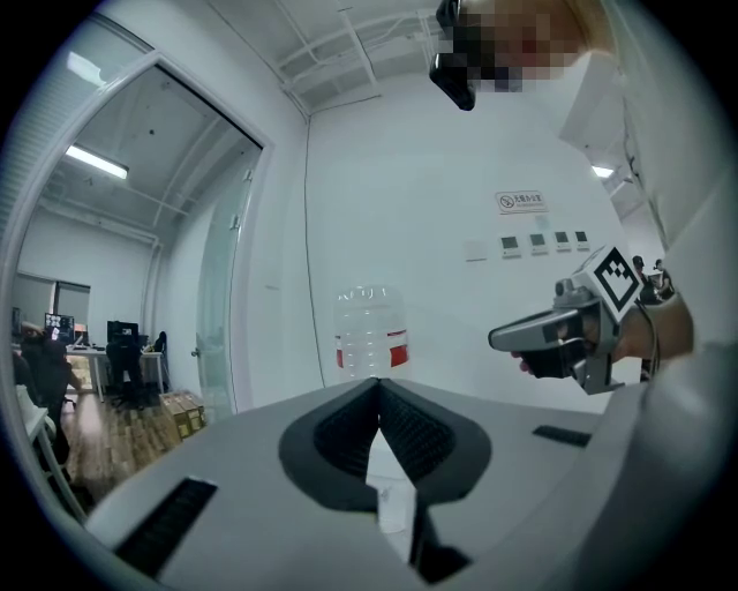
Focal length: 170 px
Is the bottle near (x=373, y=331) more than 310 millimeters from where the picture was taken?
Yes
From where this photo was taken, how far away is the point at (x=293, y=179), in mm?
About 1036 millimeters
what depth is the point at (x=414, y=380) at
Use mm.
About 657 millimeters
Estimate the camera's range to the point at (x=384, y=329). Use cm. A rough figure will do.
About 50 centimeters
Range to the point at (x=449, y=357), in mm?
About 631 millimeters
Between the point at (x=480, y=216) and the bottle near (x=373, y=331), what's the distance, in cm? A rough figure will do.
About 67 centimeters
